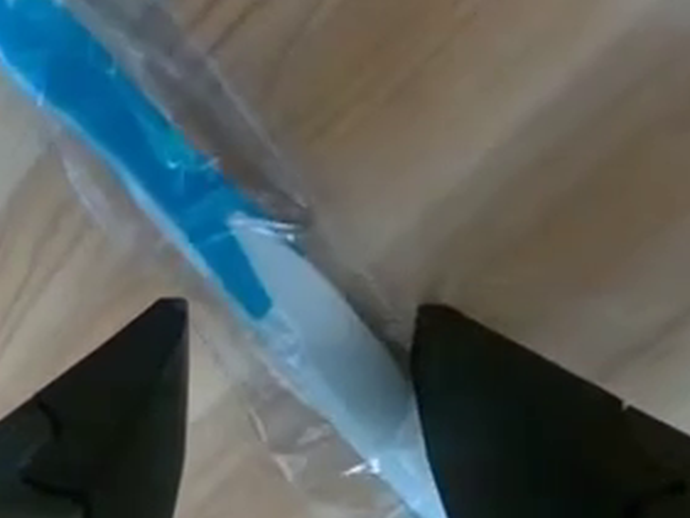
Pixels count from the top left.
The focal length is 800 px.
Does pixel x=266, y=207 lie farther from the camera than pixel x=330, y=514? No.
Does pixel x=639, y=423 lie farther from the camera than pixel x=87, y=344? No.
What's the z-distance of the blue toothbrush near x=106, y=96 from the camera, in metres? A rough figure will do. About 0.10 m.
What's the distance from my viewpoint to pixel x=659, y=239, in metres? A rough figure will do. About 0.10 m.
